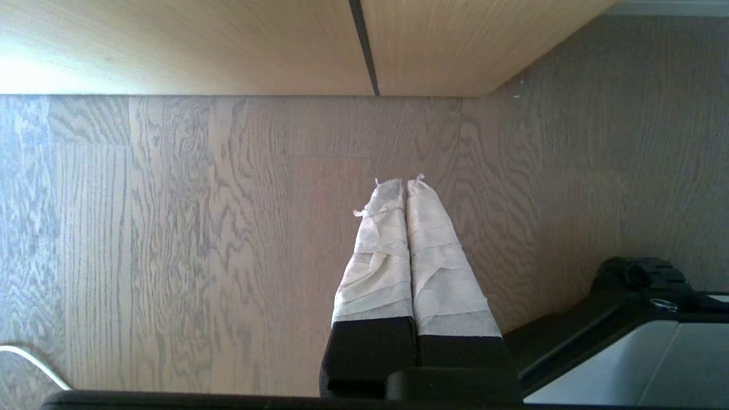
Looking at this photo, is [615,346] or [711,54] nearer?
[615,346]

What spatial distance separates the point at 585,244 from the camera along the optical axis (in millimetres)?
564

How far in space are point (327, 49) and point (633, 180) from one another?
0.50m

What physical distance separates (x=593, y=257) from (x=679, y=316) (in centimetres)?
19.8

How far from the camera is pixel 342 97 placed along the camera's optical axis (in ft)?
1.84

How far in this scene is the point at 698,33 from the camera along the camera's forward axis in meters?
0.52

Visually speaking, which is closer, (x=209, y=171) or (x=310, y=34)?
(x=310, y=34)

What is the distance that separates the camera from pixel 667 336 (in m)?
0.36

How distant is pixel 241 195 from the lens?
590 mm

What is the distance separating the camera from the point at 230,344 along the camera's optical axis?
62.3cm

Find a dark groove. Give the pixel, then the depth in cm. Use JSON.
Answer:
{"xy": [364, 42], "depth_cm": 30.8}

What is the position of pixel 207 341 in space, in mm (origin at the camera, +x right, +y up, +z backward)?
(-267, -224, -626)

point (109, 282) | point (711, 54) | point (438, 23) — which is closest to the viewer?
point (438, 23)

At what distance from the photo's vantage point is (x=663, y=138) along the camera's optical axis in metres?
0.54

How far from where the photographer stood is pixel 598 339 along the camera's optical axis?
39.9 cm

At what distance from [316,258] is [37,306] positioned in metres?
0.51

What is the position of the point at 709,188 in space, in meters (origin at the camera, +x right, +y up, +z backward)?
(0.513, 0.034, -0.540)

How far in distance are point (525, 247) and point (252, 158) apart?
0.45m
